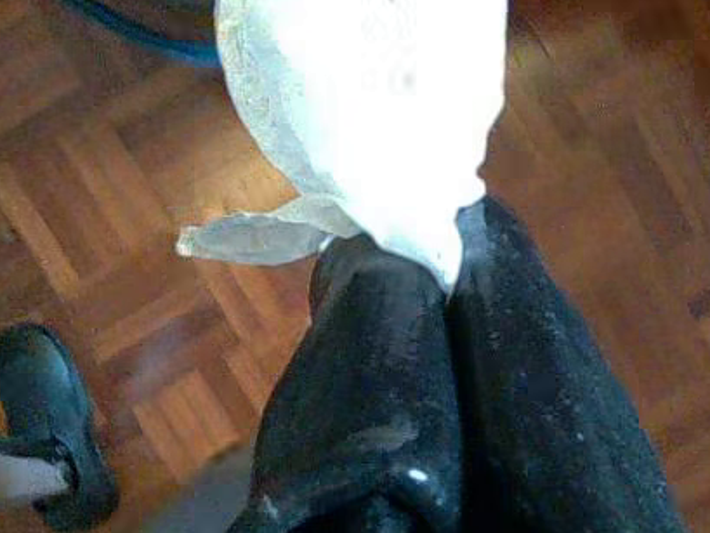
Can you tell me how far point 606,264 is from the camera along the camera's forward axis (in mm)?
640

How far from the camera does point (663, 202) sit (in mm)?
631

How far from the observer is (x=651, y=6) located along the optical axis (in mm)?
619

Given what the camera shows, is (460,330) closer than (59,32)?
Yes

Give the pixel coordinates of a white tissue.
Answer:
(365, 65)

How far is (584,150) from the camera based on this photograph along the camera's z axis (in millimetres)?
631

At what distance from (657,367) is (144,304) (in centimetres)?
48.5

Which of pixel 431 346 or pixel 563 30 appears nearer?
pixel 431 346

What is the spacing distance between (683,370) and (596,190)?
7.67 inches

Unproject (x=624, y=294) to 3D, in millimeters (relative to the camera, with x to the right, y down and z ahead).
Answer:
(254, 27, 641)

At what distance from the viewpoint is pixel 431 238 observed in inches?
2.87

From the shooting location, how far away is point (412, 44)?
0.280 feet

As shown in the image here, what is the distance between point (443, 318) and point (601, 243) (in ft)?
2.014

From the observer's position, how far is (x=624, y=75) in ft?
2.045

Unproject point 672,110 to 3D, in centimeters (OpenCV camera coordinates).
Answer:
(29.2, -14.4, 62.3)

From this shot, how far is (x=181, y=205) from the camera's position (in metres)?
0.644

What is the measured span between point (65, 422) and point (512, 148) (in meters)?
0.458

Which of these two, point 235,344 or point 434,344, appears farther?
point 235,344
